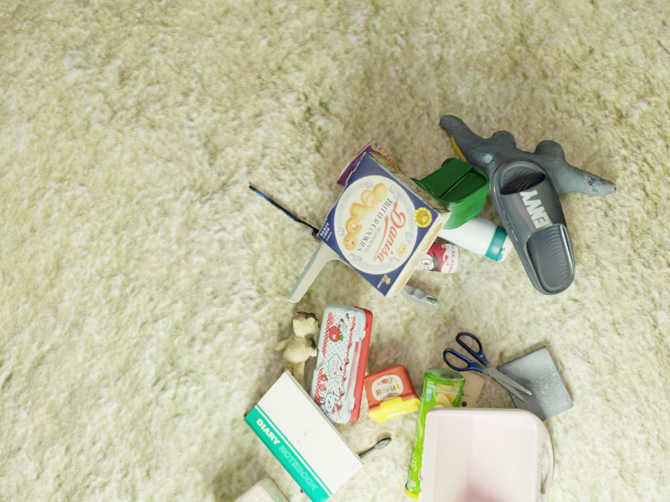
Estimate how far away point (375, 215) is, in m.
1.08
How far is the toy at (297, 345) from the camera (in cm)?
115.9
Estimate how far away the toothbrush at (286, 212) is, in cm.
122.2
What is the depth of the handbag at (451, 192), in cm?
113.9
